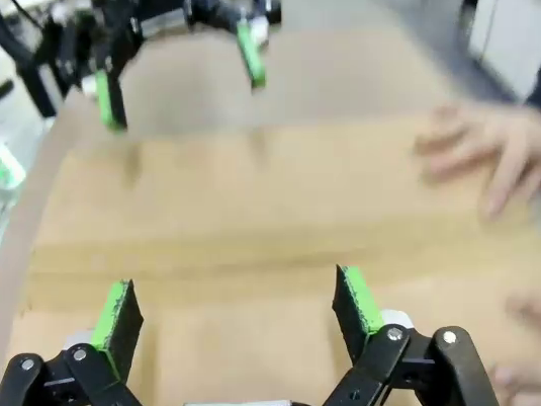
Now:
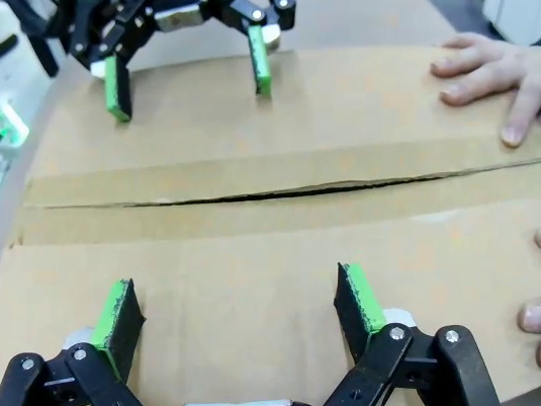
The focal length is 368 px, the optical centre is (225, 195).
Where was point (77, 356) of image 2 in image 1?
on the gripper
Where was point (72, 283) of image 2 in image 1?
hidden
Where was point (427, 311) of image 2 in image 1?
hidden
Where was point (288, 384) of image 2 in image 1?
out of view
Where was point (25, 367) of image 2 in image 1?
on the gripper
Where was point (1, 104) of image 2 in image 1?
out of view
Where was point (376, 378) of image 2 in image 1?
on the gripper
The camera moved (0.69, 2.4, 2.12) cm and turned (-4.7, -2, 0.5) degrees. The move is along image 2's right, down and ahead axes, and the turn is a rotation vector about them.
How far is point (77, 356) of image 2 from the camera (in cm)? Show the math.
Same point in image 1: it moves with the camera, so can't triangulate
Estimated depth ~ 9.2 cm
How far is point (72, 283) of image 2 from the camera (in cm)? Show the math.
Same point in image 1: hidden, so can't triangulate
Estimated depth ~ 16.8 cm
